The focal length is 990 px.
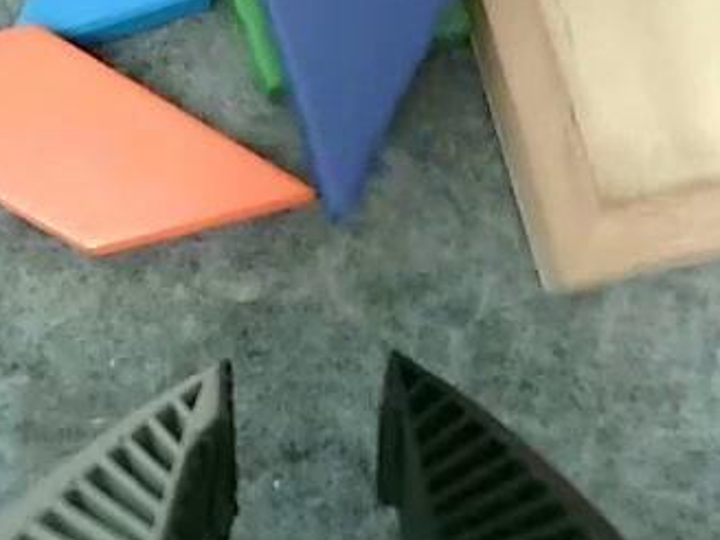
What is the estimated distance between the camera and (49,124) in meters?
0.134

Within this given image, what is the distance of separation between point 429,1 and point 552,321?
4.9cm

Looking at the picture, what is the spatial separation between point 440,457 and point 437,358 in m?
0.032

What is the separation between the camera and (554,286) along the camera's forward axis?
0.144m

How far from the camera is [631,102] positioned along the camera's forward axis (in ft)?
0.503

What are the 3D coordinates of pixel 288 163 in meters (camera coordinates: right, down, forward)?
(-0.011, -0.016, 0.147)

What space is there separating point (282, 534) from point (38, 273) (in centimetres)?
5.0

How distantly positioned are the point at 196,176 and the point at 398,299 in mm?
34

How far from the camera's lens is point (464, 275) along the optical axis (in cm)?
14.7

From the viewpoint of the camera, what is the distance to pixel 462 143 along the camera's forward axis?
0.495 ft

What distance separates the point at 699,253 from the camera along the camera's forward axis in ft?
0.475

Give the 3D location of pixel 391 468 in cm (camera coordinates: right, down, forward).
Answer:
(0.4, 2.5, 12.4)

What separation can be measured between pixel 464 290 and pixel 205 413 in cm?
4.8

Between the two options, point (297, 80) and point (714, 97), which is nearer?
point (297, 80)

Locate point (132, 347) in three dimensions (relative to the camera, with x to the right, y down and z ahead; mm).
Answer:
(-32, 11, 140)

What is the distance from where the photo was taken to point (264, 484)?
13.8 centimetres

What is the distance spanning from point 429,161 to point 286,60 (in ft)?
0.107

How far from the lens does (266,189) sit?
0.446ft

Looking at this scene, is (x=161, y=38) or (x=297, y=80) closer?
(x=297, y=80)

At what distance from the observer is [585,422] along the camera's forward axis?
14.4 cm
